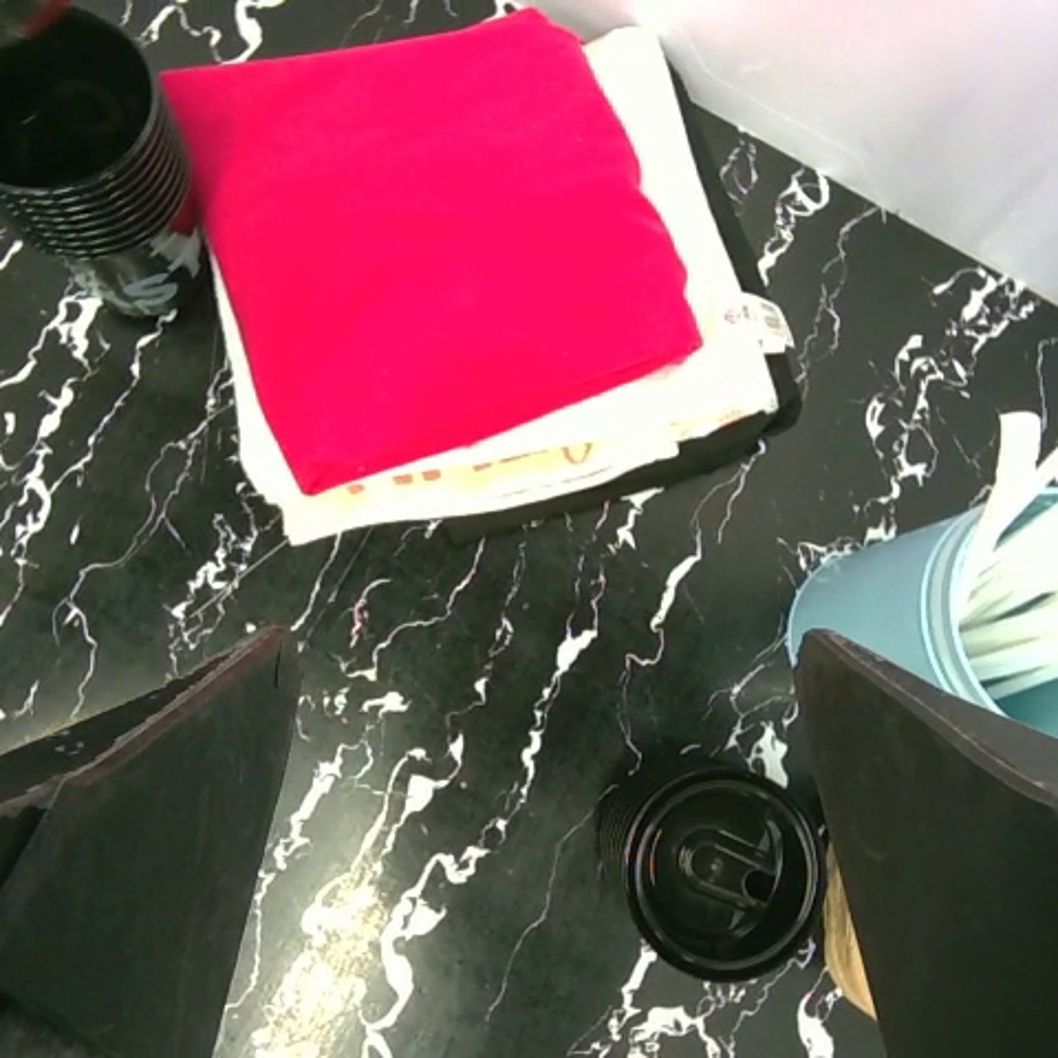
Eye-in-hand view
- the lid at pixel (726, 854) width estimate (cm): 8.6
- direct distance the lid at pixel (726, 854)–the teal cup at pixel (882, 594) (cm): 13.8
